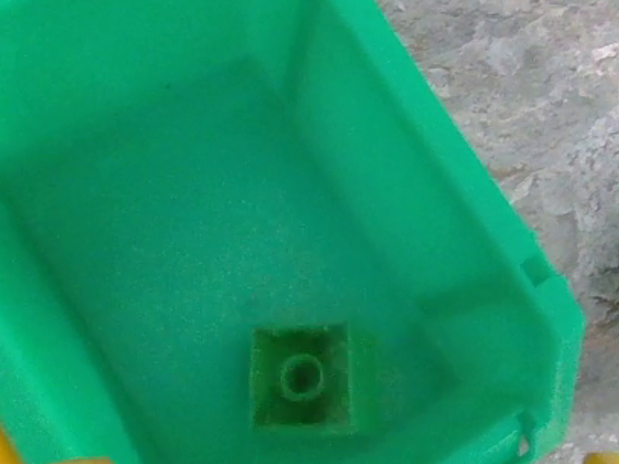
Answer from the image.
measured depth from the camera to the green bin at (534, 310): 14.0 cm
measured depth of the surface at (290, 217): 21.3 cm
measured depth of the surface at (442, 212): 15.4 cm
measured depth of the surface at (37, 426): 12.0 cm
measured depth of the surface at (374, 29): 14.7 cm
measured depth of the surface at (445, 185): 14.6 cm
